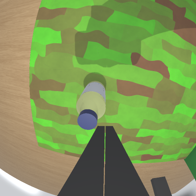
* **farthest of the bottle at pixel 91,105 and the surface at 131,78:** The surface at 131,78.
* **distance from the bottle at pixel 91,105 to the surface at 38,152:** 1.924 m.
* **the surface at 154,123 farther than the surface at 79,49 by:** 0.070 m.
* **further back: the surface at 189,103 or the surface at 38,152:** The surface at 38,152.
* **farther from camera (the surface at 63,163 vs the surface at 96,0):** The surface at 63,163.
